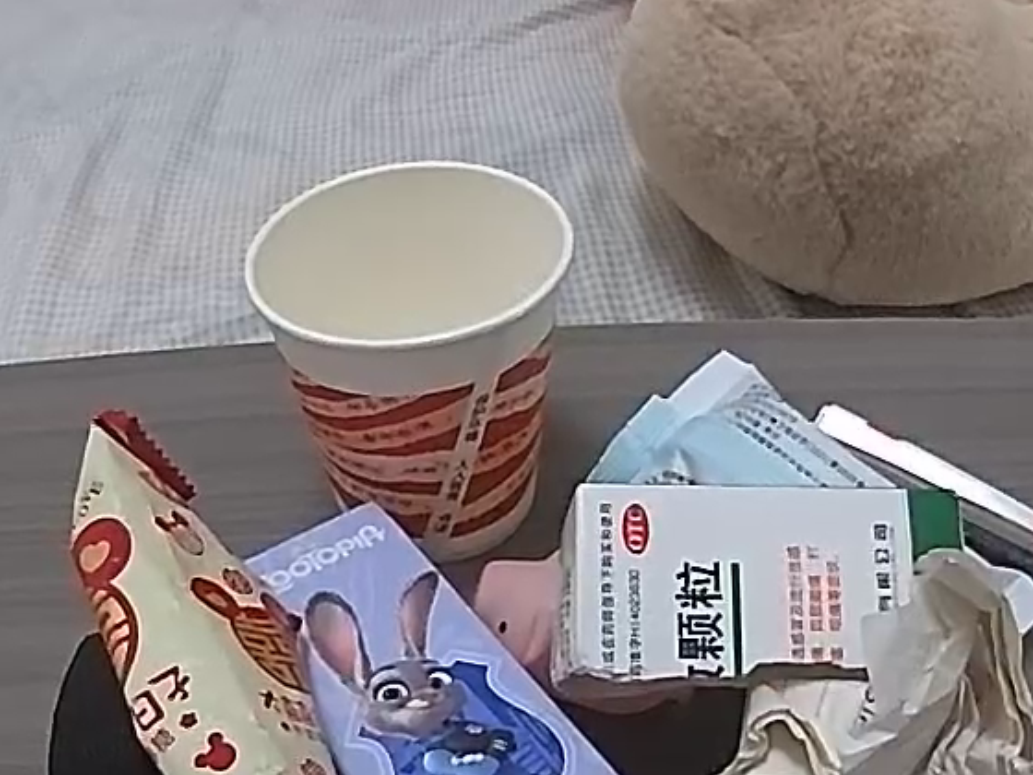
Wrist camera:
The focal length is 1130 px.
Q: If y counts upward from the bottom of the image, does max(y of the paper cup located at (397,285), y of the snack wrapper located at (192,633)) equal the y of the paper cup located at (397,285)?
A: Yes
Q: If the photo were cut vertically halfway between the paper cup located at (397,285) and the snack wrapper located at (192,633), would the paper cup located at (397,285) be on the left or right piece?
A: Right
